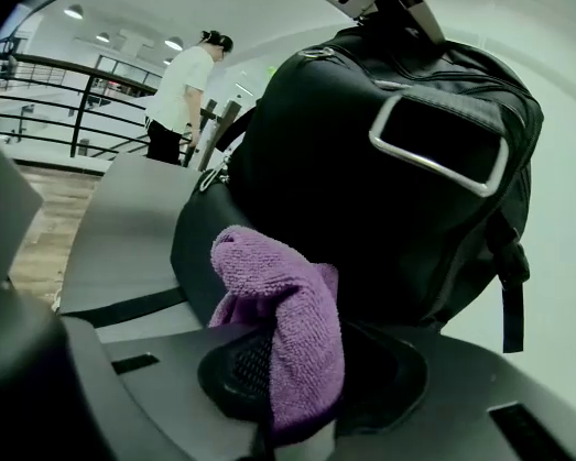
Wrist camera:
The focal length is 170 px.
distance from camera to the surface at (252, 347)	7 centimetres.
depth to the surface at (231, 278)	7 centimetres.
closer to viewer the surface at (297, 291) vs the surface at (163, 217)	The surface at (297, 291).
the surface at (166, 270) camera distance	24 centimetres.
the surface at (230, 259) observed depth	7 centimetres.
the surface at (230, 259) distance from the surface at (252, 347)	4 centimetres.
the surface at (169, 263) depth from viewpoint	25 centimetres.
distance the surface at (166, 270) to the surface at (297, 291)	26 centimetres.
